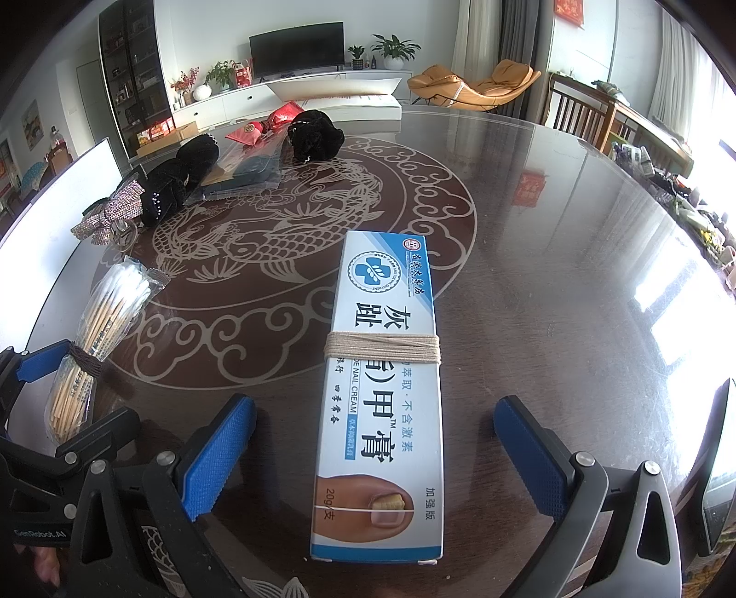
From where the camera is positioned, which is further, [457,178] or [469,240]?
[457,178]

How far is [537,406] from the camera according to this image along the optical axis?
0.108m

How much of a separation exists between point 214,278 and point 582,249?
268 millimetres

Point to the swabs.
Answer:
(98, 330)

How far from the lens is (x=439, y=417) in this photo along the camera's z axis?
86 millimetres

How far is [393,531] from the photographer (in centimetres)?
6.4

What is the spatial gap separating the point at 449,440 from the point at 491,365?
0.041 metres

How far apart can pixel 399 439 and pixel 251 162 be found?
0.274m

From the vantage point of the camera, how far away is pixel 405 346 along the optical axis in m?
0.100

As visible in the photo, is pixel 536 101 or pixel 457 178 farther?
pixel 536 101

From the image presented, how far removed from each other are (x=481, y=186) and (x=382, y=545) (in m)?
0.258

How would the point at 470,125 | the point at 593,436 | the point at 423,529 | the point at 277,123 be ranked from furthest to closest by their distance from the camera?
the point at 470,125
the point at 277,123
the point at 593,436
the point at 423,529

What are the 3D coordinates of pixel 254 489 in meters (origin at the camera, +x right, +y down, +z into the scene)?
(-0.047, 0.068, 0.090)

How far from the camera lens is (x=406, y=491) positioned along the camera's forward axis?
0.236 ft

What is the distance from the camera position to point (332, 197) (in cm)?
20.4

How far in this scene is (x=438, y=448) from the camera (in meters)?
0.080

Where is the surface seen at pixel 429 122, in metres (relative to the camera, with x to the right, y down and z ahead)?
(0.084, -0.286, 0.342)

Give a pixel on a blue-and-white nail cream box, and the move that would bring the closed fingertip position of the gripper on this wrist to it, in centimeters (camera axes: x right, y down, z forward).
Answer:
[382,390], offset (0.2, -1.2, -3.8)

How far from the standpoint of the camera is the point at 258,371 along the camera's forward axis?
0.120 m
